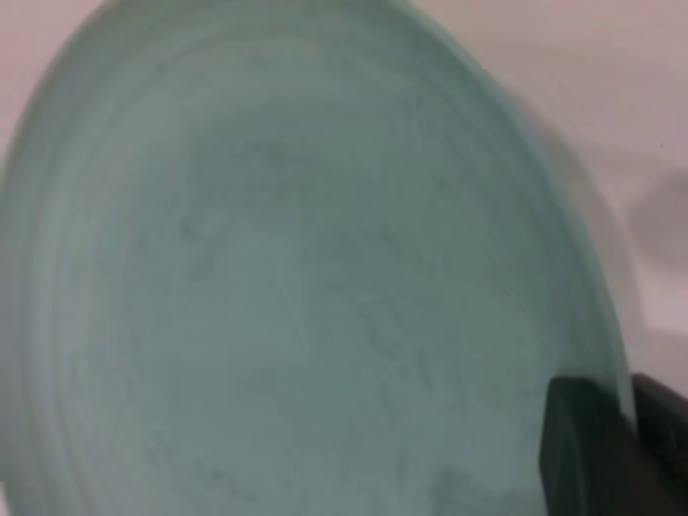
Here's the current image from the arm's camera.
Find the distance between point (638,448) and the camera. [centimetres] That's 9.8 centimetres.
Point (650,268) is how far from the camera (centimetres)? It's roughly 16.9 centimetres from the lens.
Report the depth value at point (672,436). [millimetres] Point (672,436) sits about 101 millimetres away.
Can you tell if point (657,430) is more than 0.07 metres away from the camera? Yes.
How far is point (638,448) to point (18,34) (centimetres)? ~24.3 centimetres
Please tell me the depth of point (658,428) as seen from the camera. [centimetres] I'd say 10.4 centimetres.
